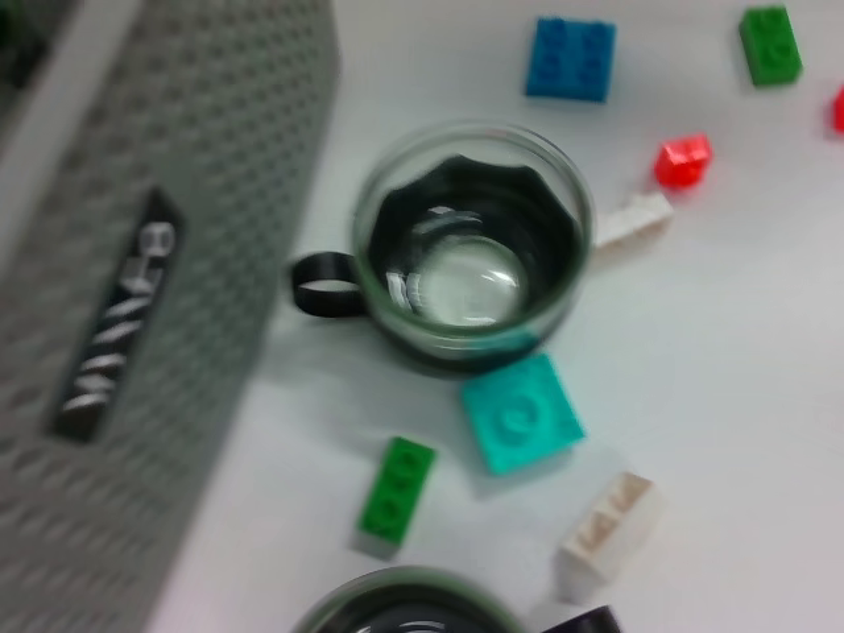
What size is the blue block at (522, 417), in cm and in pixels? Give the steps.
Physical size ≈ 3.2 cm
Edges: (503, 368), (539, 459)
Apparent size = √((539 − 503)² + (459 − 368)²) = 98 px
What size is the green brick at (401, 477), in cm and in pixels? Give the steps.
Physical size ≈ 3.1 cm
Edges: (378, 536), (415, 443)
Apparent size = √((415 − 378)² + (536 − 443)²) = 100 px
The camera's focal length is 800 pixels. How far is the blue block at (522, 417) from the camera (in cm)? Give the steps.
Distance from the camera = focal length × physical size ÷ apparent size = 800 × 3.2 ÷ 98 = 26.1 cm
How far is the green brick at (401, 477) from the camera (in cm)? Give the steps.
Distance from the camera = focal length × physical size ÷ apparent size = 800 × 3.1 ÷ 100 = 24.8 cm
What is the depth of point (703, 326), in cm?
28.0
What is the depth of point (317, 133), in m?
0.30
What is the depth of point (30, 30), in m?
0.32
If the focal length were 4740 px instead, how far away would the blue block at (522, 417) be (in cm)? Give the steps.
Distance from the camera = focal length × physical size ÷ apparent size = 4740 × 3.2 ÷ 98 = 154.8 cm
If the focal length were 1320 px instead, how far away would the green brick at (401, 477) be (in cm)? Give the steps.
Distance from the camera = focal length × physical size ÷ apparent size = 1320 × 3.1 ÷ 100 = 40.9 cm
